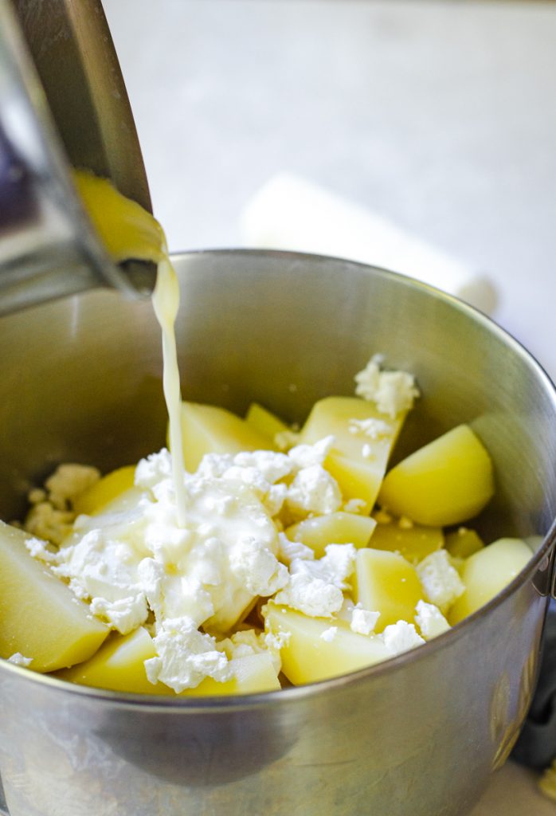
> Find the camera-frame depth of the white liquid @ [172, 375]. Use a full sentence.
From the look of it, the white liquid @ [172, 375] is 56.4 centimeters from the camera.
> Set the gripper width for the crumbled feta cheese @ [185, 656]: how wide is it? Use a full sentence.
The width across the crumbled feta cheese @ [185, 656] works out to 2.8 centimeters.
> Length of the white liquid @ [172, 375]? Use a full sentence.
From one end to the other, the white liquid @ [172, 375] is roughly 10.1 centimeters.
